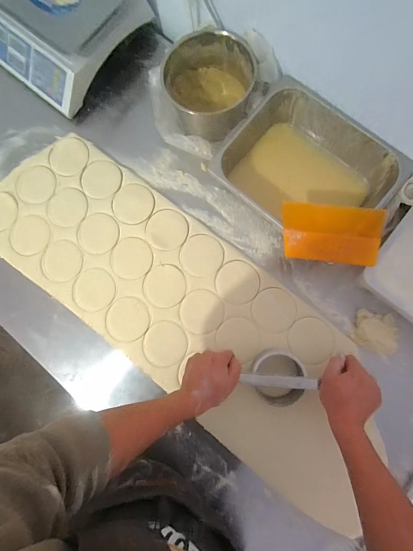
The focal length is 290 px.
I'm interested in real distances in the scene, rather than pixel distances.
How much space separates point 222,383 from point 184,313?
0.184m

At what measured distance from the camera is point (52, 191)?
69.3 cm

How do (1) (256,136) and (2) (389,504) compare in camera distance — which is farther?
(1) (256,136)

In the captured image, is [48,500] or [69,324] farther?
[69,324]

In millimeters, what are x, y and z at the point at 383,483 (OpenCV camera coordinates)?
(244, 287, 394)

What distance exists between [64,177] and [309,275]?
2.053ft

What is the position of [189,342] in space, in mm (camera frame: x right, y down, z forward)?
(-38, 148, 629)

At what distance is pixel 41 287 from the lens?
2.182 ft

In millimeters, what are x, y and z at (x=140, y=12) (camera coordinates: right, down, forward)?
(-158, -629, 683)

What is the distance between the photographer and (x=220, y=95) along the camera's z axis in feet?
2.277

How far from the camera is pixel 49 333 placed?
65.9 cm

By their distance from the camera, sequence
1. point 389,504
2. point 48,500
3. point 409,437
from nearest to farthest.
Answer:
1. point 48,500
2. point 389,504
3. point 409,437

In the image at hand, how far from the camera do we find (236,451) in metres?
0.606

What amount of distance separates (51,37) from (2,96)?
302 mm

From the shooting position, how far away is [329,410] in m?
0.498

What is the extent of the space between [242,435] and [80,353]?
40.8 cm

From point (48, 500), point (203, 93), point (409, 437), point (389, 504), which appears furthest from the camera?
point (203, 93)

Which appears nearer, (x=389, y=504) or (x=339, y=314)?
(x=389, y=504)

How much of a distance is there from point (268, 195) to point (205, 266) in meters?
0.241

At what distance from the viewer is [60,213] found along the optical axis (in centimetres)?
69.4

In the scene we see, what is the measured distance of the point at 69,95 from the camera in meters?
0.669

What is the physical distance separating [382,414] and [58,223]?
838 millimetres

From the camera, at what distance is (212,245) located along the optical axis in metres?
0.653
